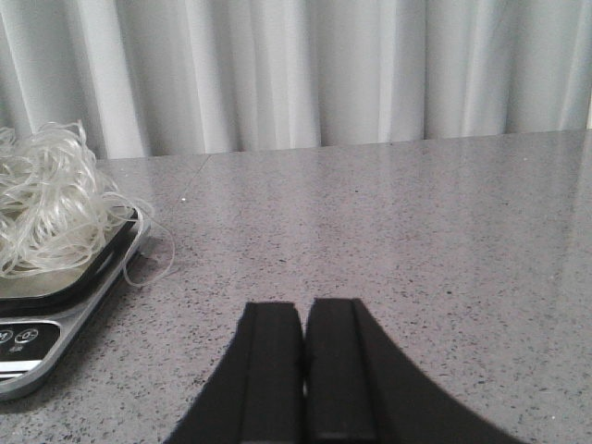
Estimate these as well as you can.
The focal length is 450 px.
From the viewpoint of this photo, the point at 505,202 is 18 in away.
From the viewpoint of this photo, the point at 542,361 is 10 in away.
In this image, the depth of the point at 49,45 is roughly 26 in.
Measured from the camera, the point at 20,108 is 28 in away.
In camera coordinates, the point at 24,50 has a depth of 26 in.
